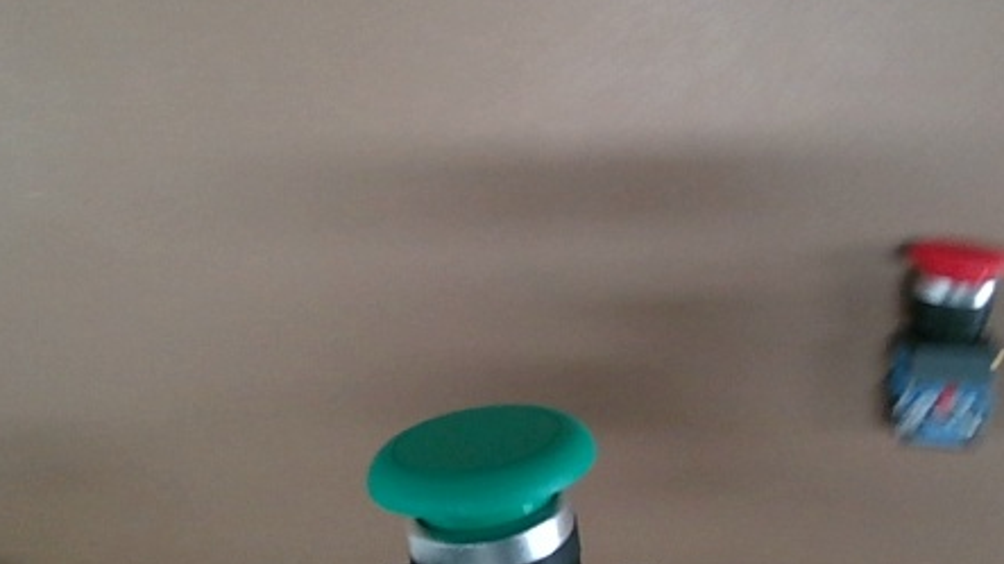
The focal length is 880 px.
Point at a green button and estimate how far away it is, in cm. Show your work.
Position in the image: (479, 470)
Edge pixels: (374, 500), (594, 445)
Apparent size = √((594 − 374)² + (500 − 445)²) = 227 px
True size ≈ 3.8 cm
Distance from the camera = focal length × true size ÷ apparent size = 880 × 3.8 ÷ 227 = 14.7 cm
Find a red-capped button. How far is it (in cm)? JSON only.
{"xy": [964, 261], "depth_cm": 33.1}
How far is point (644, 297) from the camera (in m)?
0.370
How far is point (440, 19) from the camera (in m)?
0.353
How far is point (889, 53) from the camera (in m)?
0.339
